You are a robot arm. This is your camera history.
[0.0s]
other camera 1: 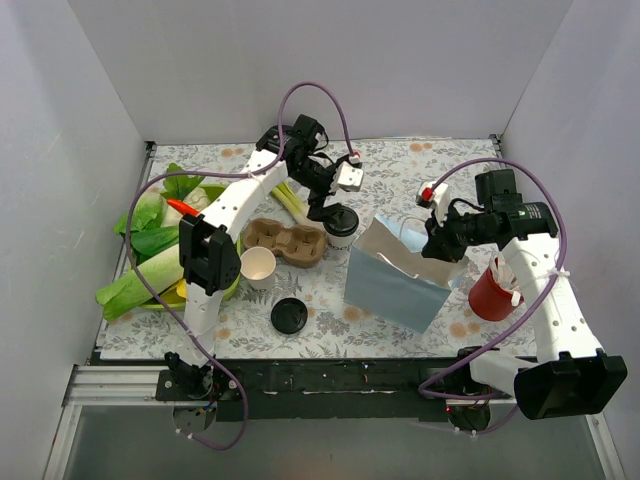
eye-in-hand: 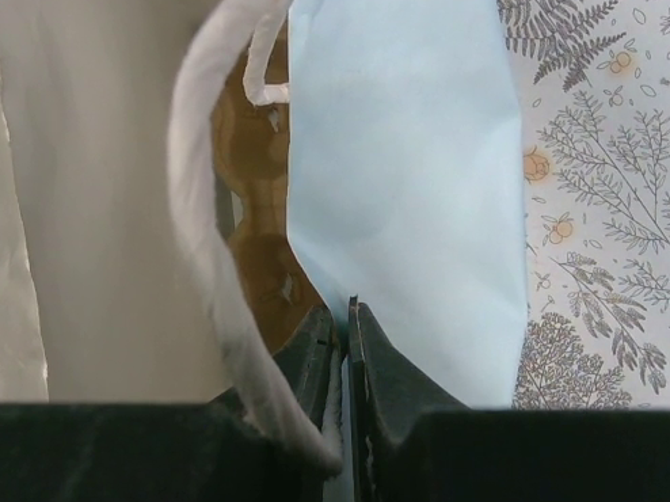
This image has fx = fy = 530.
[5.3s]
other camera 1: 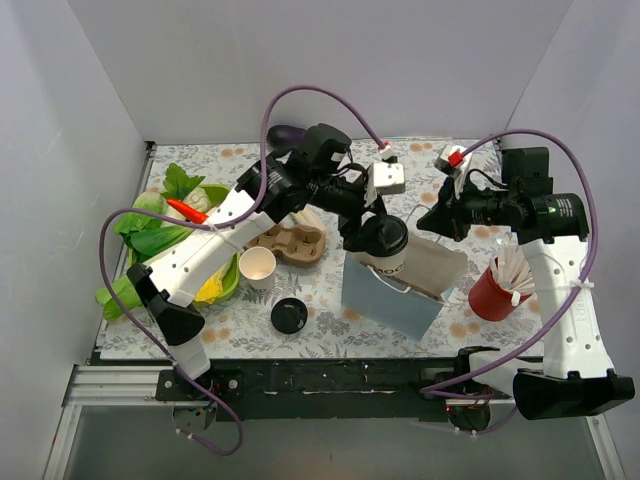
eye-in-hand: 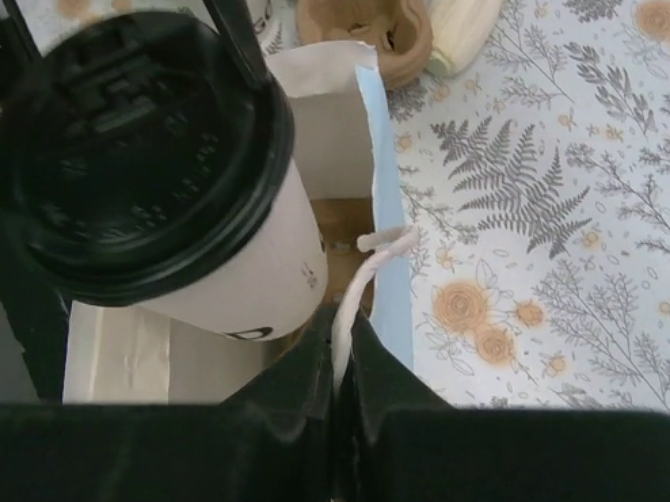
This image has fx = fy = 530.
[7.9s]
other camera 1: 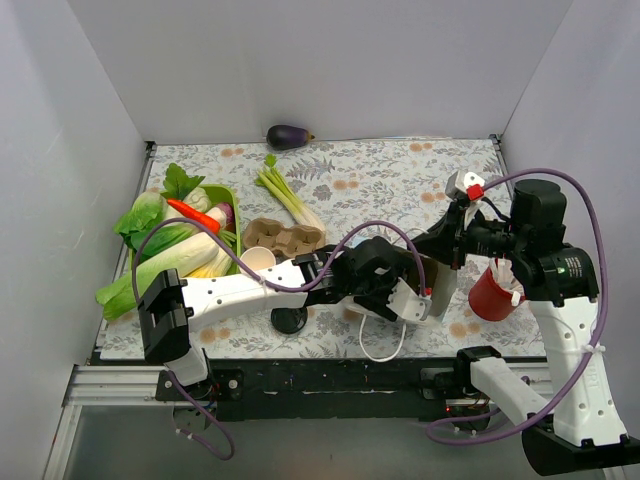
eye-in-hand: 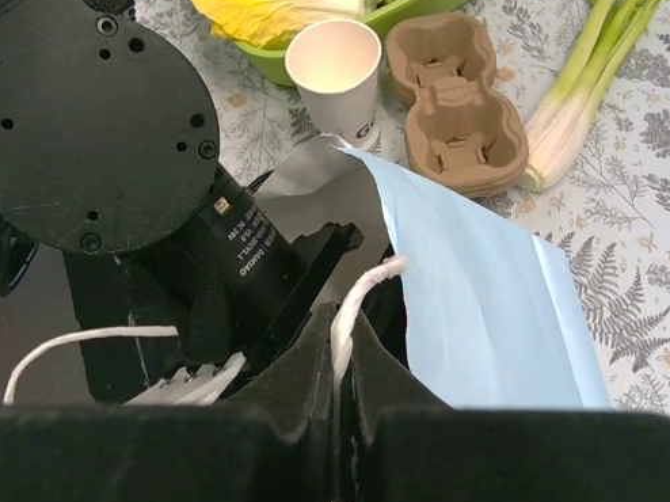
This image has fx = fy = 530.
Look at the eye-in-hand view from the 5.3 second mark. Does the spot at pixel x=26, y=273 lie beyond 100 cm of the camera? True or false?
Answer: false
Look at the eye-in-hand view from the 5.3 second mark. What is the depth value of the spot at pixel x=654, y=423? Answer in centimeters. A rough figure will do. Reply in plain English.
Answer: From where the picture was taken, the spot at pixel x=654, y=423 is about 3 cm away.
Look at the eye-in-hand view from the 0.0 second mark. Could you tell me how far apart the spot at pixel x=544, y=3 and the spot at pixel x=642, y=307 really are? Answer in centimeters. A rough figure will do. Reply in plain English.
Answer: The Euclidean distance from the spot at pixel x=544, y=3 to the spot at pixel x=642, y=307 measures 20 cm.
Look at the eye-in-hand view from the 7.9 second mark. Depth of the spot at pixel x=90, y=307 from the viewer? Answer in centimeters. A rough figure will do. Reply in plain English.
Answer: The spot at pixel x=90, y=307 is at a depth of 54 cm.
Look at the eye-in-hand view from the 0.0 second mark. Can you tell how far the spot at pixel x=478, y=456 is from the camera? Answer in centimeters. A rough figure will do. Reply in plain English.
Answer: The range from the camera to the spot at pixel x=478, y=456 is 3 cm.
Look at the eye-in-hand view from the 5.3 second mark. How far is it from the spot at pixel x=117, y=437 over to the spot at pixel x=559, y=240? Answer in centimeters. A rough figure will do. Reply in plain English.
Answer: Measured in 3D, the distance from the spot at pixel x=117, y=437 to the spot at pixel x=559, y=240 is 46 cm.
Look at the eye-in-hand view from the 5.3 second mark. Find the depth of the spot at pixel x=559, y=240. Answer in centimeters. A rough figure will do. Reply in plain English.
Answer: The spot at pixel x=559, y=240 lies at roughly 44 cm from the camera.
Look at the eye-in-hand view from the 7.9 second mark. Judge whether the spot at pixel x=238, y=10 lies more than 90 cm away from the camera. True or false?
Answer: false
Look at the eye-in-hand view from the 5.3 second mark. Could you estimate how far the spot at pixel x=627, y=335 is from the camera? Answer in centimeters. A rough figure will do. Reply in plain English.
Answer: The camera depth at the spot at pixel x=627, y=335 is 42 cm.
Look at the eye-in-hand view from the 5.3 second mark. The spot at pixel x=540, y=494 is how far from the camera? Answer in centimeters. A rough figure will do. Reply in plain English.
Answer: The z-distance from the camera to the spot at pixel x=540, y=494 is 3 cm.
